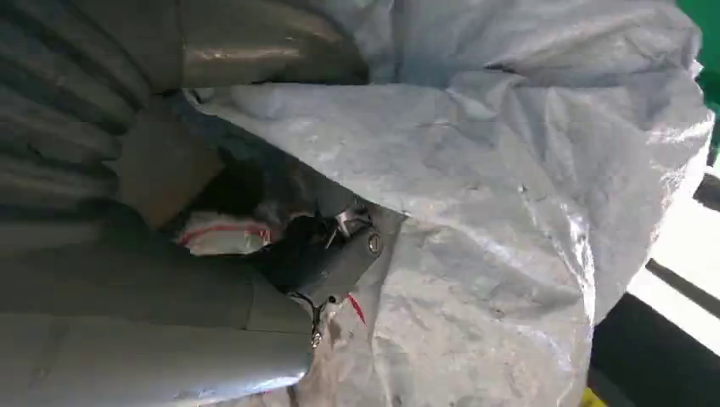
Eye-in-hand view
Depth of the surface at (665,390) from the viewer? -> Looks like 19.5 cm.
